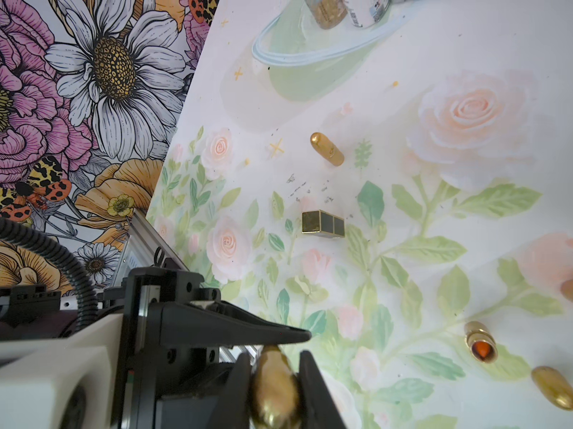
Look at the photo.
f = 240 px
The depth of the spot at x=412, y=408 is 0.254 metres.
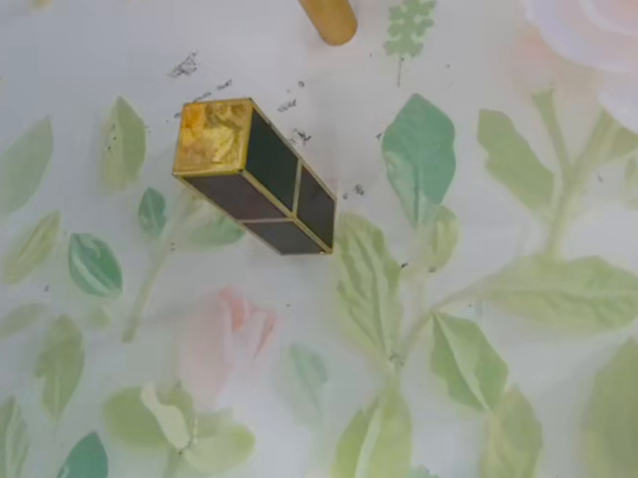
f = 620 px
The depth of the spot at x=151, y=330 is 0.273 metres.
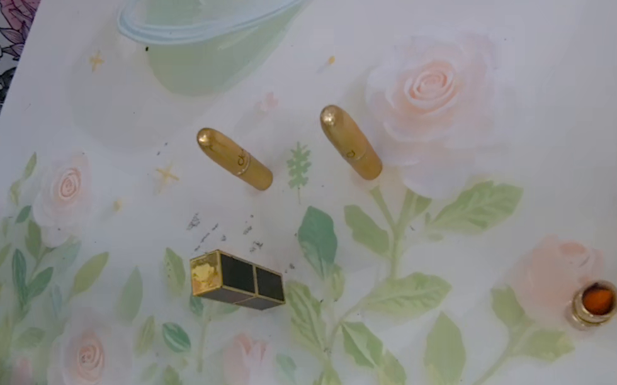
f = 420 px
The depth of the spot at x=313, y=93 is 0.364 metres.
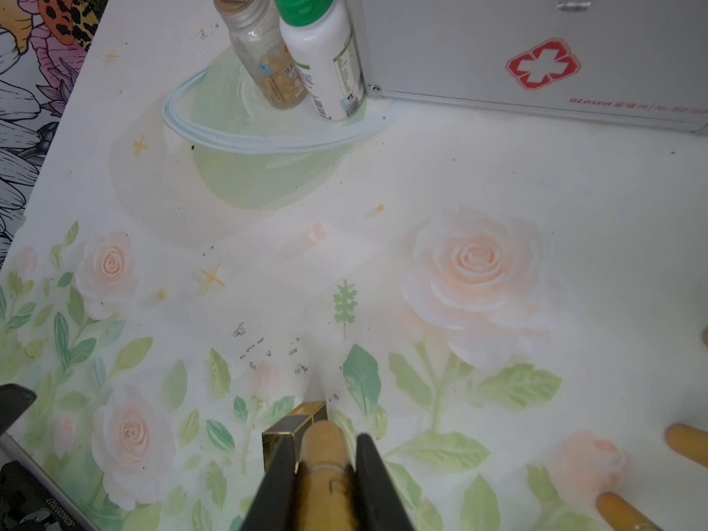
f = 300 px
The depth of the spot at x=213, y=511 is 0.258 metres.
